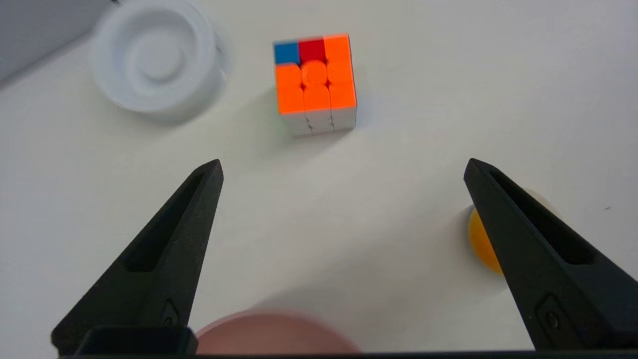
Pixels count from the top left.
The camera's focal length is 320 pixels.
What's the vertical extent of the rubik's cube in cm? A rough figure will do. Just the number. 6
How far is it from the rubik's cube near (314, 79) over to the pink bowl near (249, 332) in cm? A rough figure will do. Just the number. 18
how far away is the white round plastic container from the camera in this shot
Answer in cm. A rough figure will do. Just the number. 28
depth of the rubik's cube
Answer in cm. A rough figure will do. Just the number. 23
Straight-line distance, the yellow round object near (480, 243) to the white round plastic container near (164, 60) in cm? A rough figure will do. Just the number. 30
